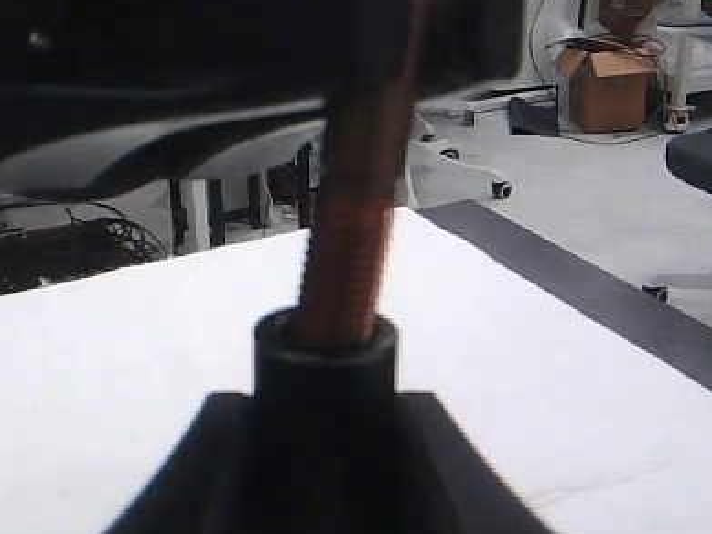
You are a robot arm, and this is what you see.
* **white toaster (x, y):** Not in the image.
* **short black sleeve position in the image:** (326, 437)
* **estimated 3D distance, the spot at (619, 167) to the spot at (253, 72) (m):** 3.2
